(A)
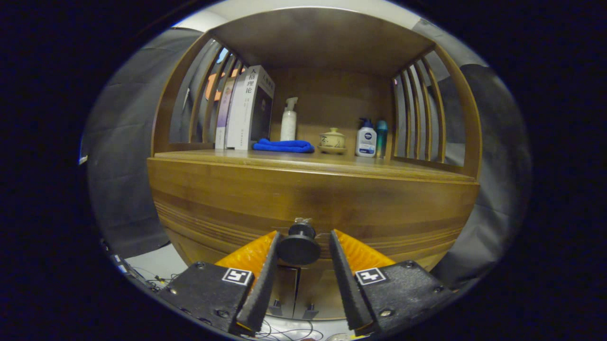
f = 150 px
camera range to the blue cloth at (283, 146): 0.340 m
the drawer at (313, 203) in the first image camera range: 0.136 m
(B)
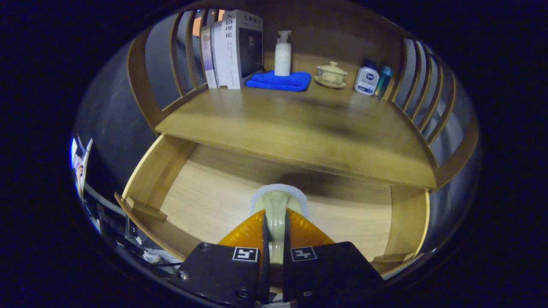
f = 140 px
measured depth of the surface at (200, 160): 0.278 m
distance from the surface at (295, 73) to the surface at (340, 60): 0.147 m
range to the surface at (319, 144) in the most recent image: 0.155 m
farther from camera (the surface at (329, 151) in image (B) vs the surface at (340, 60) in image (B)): the surface at (340, 60) in image (B)
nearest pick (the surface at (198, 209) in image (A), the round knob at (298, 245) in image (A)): the round knob at (298, 245) in image (A)
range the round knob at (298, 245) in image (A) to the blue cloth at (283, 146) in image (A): 0.274 m
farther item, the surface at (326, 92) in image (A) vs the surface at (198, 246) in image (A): the surface at (326, 92) in image (A)
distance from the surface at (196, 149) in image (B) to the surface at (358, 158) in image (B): 0.337 m
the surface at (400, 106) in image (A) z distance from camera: 0.381 m
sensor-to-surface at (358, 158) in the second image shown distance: 0.142 m
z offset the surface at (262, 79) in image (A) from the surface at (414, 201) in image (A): 0.183 m
